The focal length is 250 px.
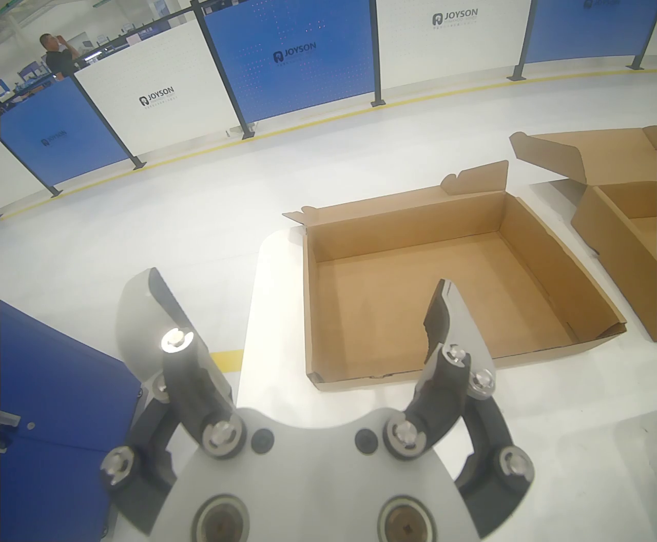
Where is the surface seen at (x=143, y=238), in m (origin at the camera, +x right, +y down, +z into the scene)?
(-1.430, -0.264, 1.973)

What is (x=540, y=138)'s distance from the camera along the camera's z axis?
41.3 centimetres

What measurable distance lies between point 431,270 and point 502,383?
0.169 meters

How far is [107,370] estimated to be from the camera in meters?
0.946

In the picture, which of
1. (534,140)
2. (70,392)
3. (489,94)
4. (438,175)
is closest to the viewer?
(534,140)

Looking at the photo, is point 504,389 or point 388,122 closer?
point 504,389

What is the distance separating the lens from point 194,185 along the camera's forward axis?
235.6cm

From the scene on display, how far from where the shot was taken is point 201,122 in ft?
8.942

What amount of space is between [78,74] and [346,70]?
2.704 m

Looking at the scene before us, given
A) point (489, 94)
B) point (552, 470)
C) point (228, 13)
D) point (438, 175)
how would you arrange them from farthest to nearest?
point (489, 94)
point (228, 13)
point (438, 175)
point (552, 470)

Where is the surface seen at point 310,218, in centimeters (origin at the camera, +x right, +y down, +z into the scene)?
(-1.3, -9.0, 42.3)

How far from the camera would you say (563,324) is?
276 millimetres

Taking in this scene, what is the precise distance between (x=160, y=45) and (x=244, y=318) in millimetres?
2722

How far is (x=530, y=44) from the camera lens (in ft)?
7.291

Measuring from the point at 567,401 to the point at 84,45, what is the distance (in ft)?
13.050

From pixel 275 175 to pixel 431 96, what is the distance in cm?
194.7

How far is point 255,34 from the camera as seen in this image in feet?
6.973

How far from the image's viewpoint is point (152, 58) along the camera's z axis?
218.7cm

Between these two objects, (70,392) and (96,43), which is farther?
(96,43)

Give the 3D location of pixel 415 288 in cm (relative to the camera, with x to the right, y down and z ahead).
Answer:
(14.2, 2.6, 35.5)

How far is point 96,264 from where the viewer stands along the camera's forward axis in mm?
1883

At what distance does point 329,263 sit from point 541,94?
327.4 cm

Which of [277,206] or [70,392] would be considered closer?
[70,392]
